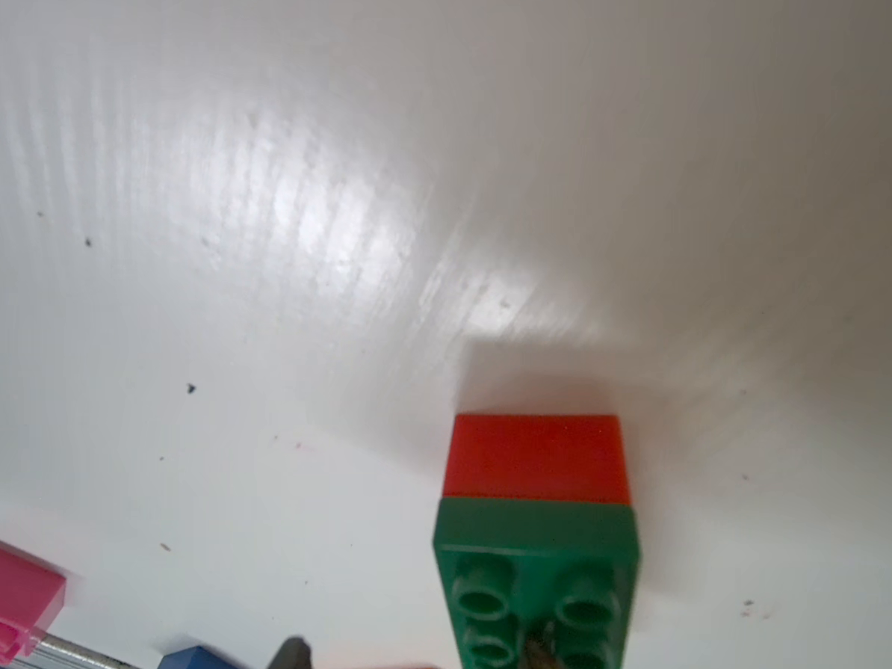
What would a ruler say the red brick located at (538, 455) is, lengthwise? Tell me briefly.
I'd guess 0.031 meters.
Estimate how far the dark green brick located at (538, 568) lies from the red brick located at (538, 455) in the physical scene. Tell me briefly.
I get 0.020 meters.
